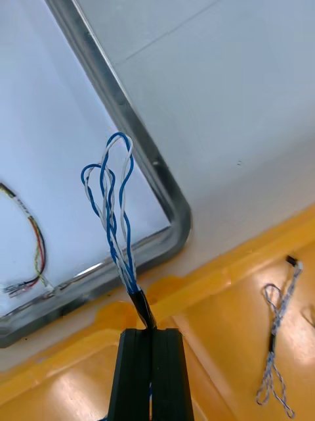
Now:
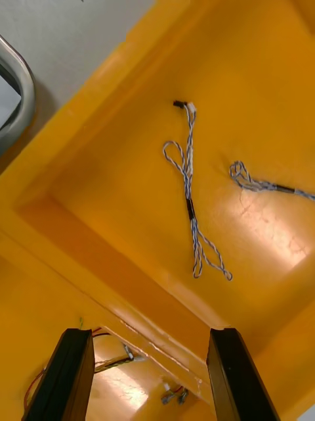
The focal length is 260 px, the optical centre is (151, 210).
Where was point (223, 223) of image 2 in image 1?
[296, 363]
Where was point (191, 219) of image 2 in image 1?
[270, 352]
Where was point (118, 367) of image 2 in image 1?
out of view
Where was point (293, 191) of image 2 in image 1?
out of view
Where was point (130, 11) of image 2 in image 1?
[274, 183]
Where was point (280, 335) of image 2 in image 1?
out of view
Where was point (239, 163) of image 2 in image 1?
out of view
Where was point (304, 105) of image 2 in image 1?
out of view
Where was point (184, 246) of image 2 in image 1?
[256, 372]
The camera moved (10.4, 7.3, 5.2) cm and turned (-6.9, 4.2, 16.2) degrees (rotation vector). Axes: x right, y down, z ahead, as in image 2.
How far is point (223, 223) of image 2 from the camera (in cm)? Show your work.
Same point in image 1: (296, 363)
Lens distortion: small
Corrected for the turn = (296, 363) rotated by (6.9, -4.2, -16.2) degrees = (295, 280)
Shift in x = 295 − 223 = 72 px
Pixels from centre = 295 − 151 = 144 px
Depth = (focal length × move right − pixels from centre × move ahead) ÷ shift = (260 × 10.4 − 144 × 5.2) ÷ 72 = (2704 − 748.8) ÷ 72 = 1955.2 ÷ 72 = 27.2 cm
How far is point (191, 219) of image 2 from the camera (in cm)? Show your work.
Same point in image 1: (270, 352)
Lens distortion: small
Corrected for the turn = (270, 352) rotated by (6.9, -4.2, -16.2) degrees = (270, 278)
Shift in x = 270 − 191 = 79 px
Pixels from centre = 270 − 151 = 119 px
Depth = (focal length × move right − pixels from centre × move ahead) ÷ shift = (260 × 10.4 − 119 × 5.2) ÷ 79 = (2704 − 618.8) ÷ 79 = 2085.2 ÷ 79 = 26.4 cm
